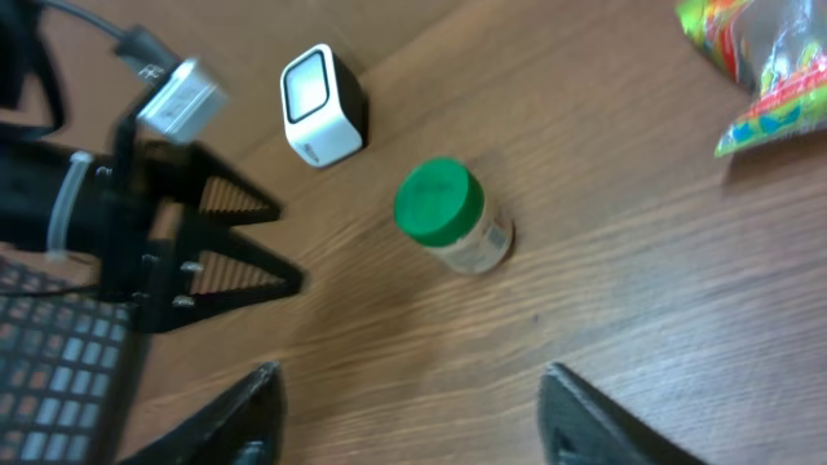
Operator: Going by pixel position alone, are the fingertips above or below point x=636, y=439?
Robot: above
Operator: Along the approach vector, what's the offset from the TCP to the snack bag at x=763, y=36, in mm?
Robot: approx. 201 mm
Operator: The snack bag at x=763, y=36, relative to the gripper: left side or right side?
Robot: right
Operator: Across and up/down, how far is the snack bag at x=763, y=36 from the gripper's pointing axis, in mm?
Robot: right by 208 mm / up by 73 mm
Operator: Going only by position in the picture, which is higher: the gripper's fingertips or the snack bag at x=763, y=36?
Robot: the snack bag at x=763, y=36
